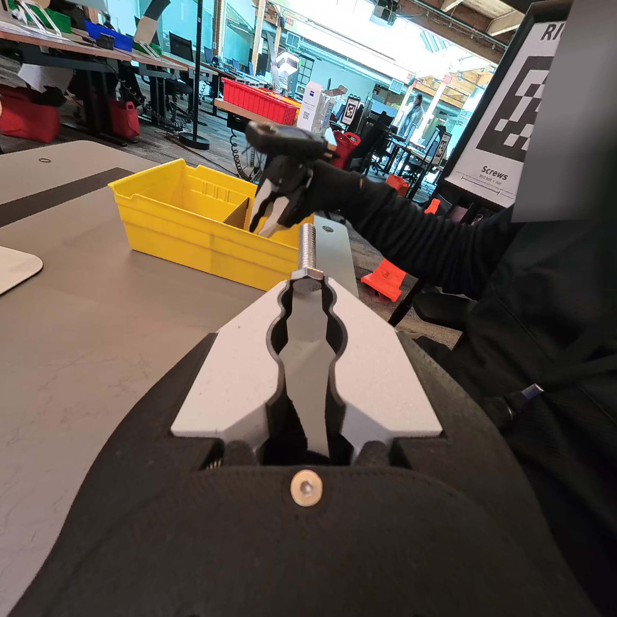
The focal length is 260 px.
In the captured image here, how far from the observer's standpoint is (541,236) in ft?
1.014

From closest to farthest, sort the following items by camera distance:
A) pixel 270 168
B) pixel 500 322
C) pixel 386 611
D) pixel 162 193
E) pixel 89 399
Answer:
pixel 386 611, pixel 89 399, pixel 500 322, pixel 270 168, pixel 162 193

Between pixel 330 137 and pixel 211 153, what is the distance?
2.079 metres

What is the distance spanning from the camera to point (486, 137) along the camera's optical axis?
0.548 m

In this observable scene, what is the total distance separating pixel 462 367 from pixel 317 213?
103.13 inches

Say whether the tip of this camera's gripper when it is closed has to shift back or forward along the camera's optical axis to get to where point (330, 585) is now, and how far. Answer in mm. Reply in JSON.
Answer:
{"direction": "back", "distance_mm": 113}

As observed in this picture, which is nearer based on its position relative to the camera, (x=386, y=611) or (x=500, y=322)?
(x=386, y=611)

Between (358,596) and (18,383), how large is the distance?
1.123 feet

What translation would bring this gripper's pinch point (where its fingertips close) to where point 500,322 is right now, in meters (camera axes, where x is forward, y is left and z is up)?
(0.160, -0.230, -0.033)

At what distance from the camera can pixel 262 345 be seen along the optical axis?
8.9cm

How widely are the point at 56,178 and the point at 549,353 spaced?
0.832 meters

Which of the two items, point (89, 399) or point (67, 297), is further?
point (67, 297)

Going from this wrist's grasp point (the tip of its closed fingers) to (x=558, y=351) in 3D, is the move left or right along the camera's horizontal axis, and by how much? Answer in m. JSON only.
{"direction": "right", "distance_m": 0.239}

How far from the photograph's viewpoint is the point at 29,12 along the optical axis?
163.1cm

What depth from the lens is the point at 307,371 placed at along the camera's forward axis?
0.352 m

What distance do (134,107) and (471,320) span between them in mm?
3843

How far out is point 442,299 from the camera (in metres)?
0.504

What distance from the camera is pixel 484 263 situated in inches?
17.49

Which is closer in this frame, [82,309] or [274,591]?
[274,591]

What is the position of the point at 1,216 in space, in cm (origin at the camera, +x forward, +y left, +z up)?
(39.0, 46.2, 13.9)

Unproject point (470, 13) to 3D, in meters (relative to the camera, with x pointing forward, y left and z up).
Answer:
(4.848, -3.030, 5.516)

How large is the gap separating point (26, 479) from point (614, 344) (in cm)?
47.2

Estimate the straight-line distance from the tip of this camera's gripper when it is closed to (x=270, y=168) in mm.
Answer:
352

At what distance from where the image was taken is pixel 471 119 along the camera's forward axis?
1.872 feet

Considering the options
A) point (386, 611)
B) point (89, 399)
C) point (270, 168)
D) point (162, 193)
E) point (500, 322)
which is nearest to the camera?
point (386, 611)

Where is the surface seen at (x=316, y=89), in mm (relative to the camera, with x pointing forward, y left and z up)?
(1553, -49, 1312)

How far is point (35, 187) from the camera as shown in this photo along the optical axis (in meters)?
0.470
